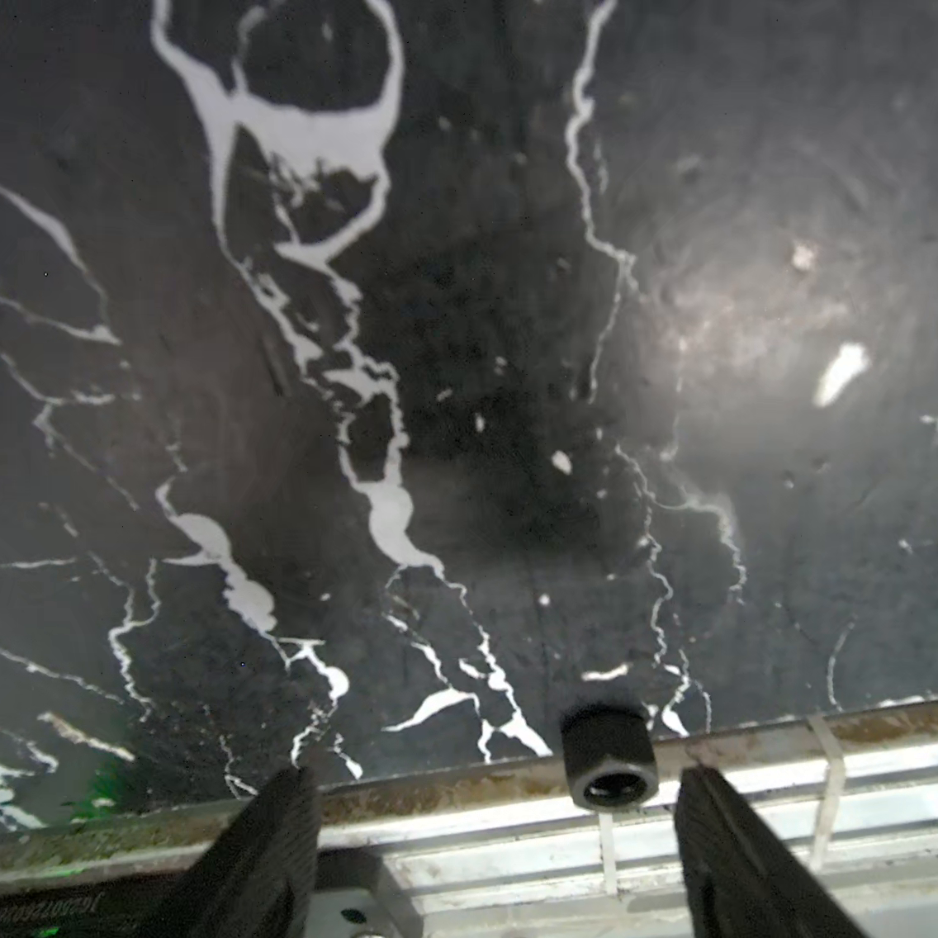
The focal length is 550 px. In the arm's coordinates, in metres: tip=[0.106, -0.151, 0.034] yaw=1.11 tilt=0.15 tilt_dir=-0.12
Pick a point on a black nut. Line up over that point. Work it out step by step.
Black nut: pixel (610, 761)
Spot straight below the gripper: (496, 660)
Error right in the image ≈ 0.024 m
Error up in the image ≈ -0.021 m
Image right, in the arm's axes = (cos(yaw), sin(yaw)) = (cos(1.11), sin(1.11)) = (0.445, 0.896)
Image up, in the arm's axes = (-sin(yaw), cos(yaw)) = (-0.896, 0.445)
Move = error right * image right + error up * image up = 0.024 * (0.445, 0.896) + (-0.021) * (-0.896, 0.445) = (0.029, 0.012) m
Goal = tip + move = (0.106, -0.151) + (0.029, 0.012) = (0.135, -0.139) m
Distance to move = sqrt(0.029^2 + 0.012^2) = 0.031 m
Already lined up (within 0.02 m)? 0.031 >= 0.02, so no
